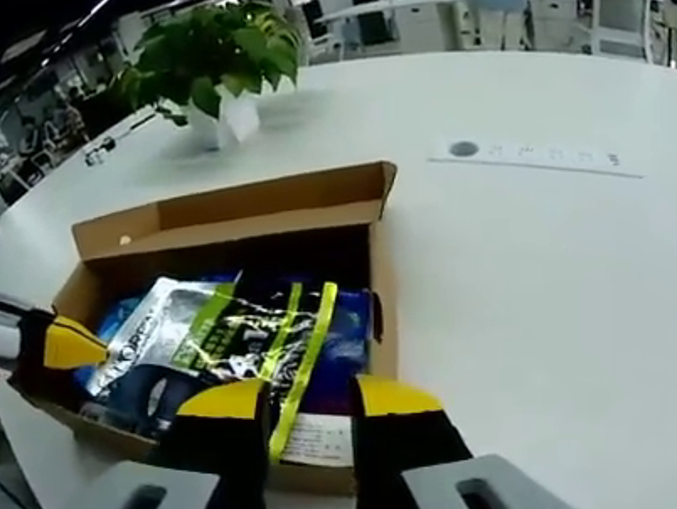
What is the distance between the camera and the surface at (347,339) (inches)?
Around 7.4 inches

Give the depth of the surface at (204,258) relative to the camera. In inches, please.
Around 10.4 inches

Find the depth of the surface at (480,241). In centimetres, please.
Around 31.0 centimetres

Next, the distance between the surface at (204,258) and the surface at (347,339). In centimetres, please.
Around 13.9 centimetres

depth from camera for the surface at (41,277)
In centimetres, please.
Around 47.7 centimetres

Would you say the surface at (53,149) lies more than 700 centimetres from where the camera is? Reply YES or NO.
NO

